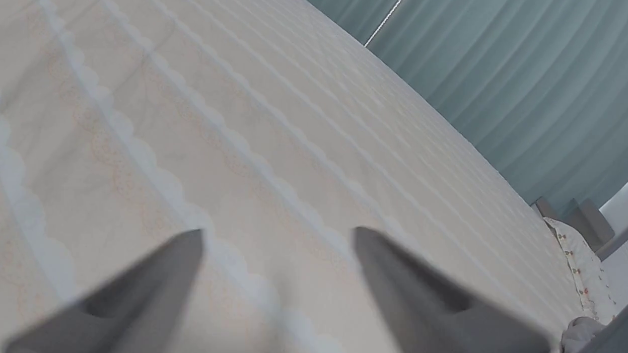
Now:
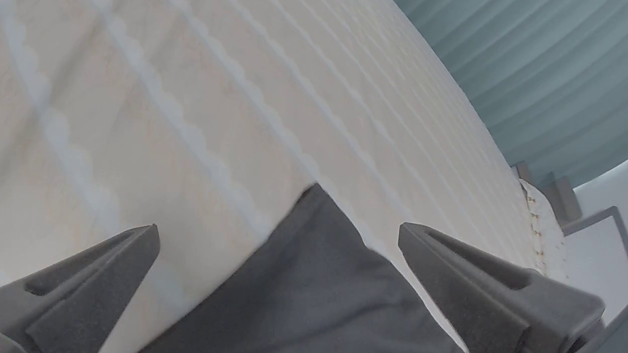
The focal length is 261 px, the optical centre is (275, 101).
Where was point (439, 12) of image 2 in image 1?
[428, 61]
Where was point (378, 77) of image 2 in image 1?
[379, 153]
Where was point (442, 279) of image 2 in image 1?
on the gripper
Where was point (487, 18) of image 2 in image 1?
[478, 58]
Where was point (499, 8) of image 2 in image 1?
[488, 45]
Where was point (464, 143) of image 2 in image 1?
[485, 203]
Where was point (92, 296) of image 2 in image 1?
on the gripper
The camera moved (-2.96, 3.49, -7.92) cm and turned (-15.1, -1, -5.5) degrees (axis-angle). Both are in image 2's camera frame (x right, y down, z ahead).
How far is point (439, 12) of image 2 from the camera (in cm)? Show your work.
Match in image 1: (428, 61)
Lens distortion: too large to triangulate
Depth ≈ 114.6 cm
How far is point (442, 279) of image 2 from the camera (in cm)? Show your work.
Match in image 1: it moves with the camera, so can't triangulate
Depth ≈ 6.0 cm
